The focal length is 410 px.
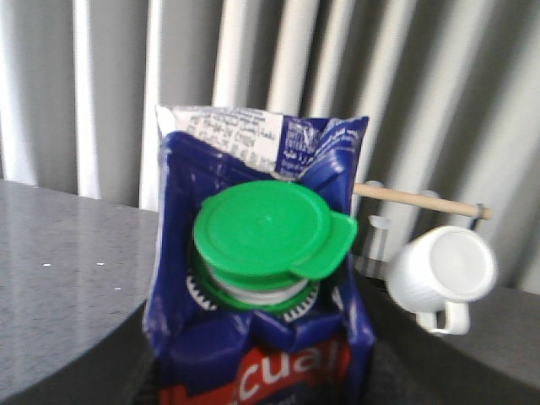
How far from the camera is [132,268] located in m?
0.571

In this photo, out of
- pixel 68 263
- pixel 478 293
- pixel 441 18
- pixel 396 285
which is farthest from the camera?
pixel 68 263

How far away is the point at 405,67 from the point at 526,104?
155 mm

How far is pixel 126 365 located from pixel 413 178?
571 millimetres

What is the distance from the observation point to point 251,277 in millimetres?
76

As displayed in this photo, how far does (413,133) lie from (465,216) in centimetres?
15.2

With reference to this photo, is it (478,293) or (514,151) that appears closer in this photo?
(478,293)

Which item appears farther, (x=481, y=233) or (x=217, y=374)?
(x=481, y=233)

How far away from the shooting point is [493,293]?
624 mm

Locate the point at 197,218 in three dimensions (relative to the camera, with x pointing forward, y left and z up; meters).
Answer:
(0.086, 0.015, -0.007)

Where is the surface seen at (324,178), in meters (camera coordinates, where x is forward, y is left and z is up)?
(0.097, -0.013, 0.001)

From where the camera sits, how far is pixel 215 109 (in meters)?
0.100

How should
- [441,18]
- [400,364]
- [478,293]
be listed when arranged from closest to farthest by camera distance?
[400,364] → [478,293] → [441,18]

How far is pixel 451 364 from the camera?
69 millimetres

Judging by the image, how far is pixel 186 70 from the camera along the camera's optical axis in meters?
0.612

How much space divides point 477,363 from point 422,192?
56.0cm

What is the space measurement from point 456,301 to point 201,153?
37.0 centimetres

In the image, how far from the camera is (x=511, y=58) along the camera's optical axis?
536 millimetres

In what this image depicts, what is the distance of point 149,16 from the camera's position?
1.885 feet

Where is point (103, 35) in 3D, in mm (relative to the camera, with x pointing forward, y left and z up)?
(610, 245, 218)

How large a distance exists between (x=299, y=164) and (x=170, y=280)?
0.042 m

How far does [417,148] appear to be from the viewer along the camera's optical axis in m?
0.574

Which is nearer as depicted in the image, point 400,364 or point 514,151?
point 400,364
